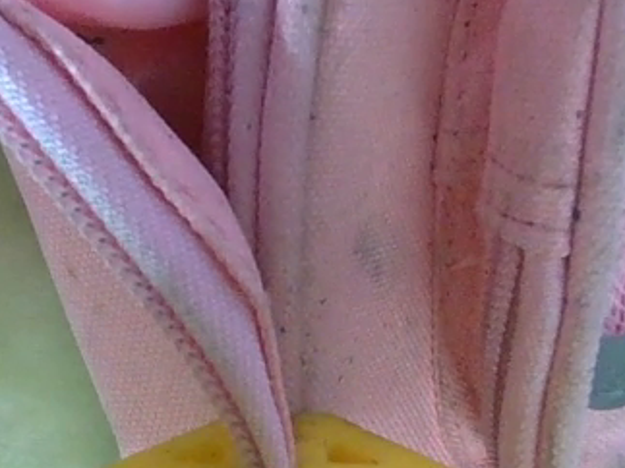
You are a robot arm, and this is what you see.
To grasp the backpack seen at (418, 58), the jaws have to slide right.
